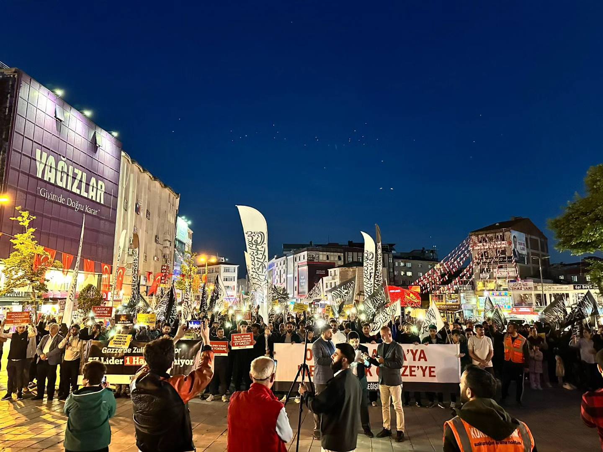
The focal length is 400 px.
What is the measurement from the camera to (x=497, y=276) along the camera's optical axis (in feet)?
213

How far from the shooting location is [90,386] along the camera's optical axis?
14.3 ft

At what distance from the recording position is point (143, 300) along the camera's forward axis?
2311 cm

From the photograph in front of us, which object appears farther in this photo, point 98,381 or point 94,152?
point 94,152

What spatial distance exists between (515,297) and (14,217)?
5787 centimetres

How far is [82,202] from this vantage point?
156 feet

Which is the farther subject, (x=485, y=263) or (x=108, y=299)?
(x=485, y=263)

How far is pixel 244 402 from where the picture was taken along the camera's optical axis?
11.8ft

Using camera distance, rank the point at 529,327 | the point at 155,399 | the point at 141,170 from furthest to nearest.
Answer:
the point at 141,170 → the point at 529,327 → the point at 155,399

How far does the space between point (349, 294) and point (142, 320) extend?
1349 centimetres

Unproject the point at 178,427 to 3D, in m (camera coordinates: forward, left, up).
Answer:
(3.58, 1.12, -1.82)

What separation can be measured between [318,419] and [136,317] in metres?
14.2

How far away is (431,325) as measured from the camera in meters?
13.1

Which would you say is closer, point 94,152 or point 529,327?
point 529,327

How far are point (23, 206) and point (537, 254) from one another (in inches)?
3089

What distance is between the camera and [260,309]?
18.2 m

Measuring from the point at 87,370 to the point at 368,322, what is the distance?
1504 cm

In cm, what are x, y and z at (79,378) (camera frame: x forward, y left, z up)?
(1289, 723, -498)

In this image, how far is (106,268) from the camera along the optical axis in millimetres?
52000

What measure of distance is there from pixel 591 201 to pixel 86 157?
5024 cm

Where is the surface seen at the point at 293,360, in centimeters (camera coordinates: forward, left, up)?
(1038, 20, -352)

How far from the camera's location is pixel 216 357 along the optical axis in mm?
10977

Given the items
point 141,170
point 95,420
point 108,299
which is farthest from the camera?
point 141,170
